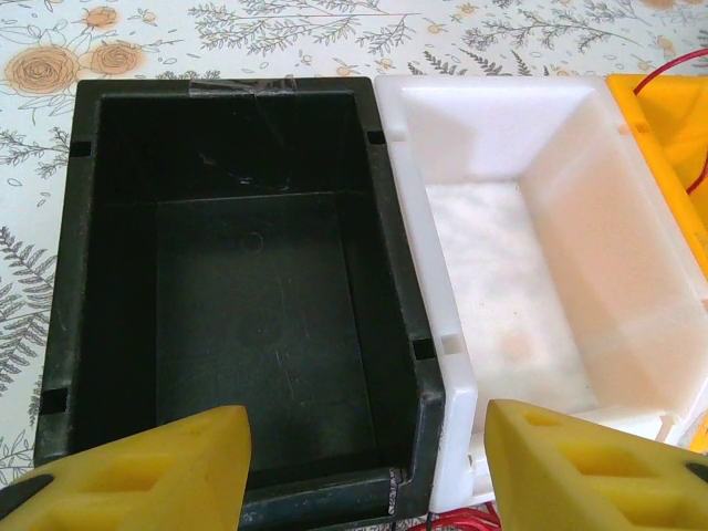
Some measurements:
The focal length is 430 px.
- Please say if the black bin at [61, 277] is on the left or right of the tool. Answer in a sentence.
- With the gripper as reference, the black bin sits to the left.
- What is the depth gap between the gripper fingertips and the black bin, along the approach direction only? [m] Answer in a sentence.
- Along the tool axis, the black bin sits beyond the tool tip by 0.052 m.
